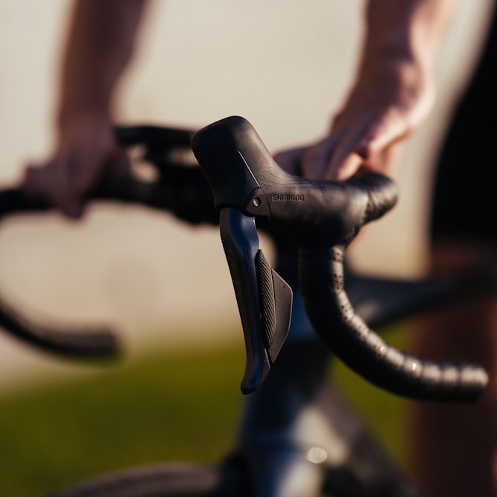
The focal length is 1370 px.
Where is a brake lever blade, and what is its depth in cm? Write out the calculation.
Pixel: (255, 296)
Edges: (238, 210), (263, 380)
Apparent size = √((263 - 238)² + (380 - 210)²) = 172 px
Real size ≈ 10.5 cm
Distance from the camera = focal length × real size / apparent size = 1370 × 10.5 / 172 = 83.6 cm
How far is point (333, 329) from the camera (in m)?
0.90
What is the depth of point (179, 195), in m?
1.08
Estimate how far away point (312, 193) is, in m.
0.88
